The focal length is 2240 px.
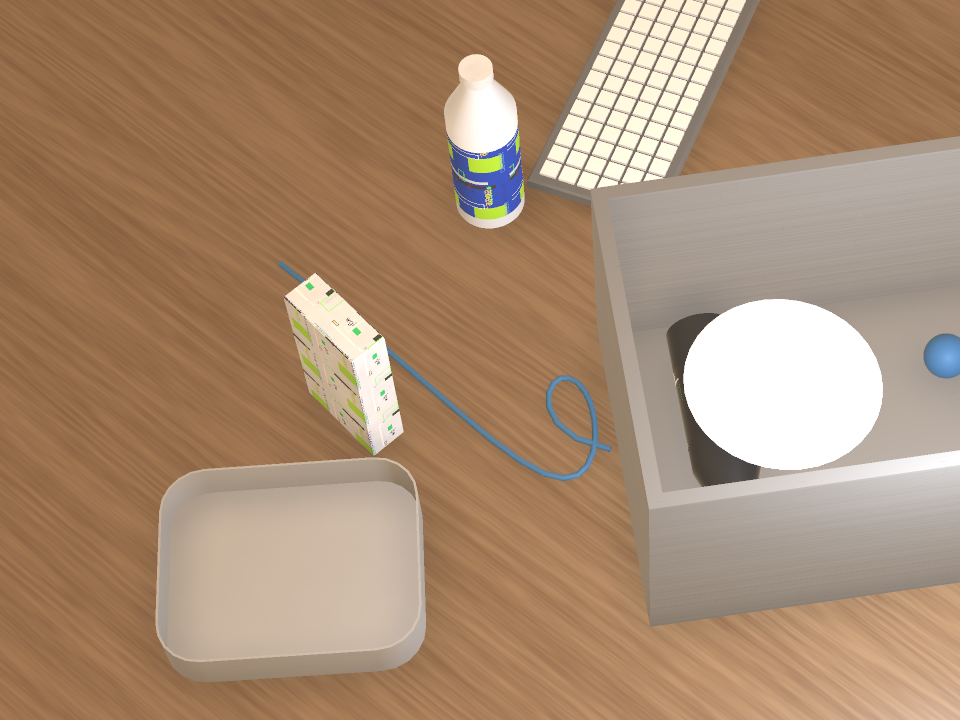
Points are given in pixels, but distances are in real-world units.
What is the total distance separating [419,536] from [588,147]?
444 mm

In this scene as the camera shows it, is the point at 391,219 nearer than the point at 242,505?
No

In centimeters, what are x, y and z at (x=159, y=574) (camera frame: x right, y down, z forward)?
(-27.1, 18.2, 190.1)

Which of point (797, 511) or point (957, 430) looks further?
point (957, 430)

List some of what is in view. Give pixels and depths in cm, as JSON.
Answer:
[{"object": "tray", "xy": [291, 570], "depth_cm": 193.9}, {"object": "plate", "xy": [783, 384], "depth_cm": 192.9}]

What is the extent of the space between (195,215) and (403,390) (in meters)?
0.285

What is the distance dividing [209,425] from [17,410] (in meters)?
0.179

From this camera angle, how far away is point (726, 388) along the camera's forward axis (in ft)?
6.325

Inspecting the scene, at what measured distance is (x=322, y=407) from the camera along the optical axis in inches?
79.64

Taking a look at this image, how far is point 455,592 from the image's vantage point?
1921mm

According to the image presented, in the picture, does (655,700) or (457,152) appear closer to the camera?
(655,700)

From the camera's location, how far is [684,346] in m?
1.963

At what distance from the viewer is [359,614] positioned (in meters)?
1.913

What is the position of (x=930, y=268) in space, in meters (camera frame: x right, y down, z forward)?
(0.403, -0.082, 2.007)

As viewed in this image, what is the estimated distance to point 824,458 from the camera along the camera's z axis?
188.0 cm

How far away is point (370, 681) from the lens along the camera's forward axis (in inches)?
74.20

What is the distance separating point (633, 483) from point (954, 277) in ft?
1.295

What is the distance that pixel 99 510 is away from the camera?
1985 millimetres
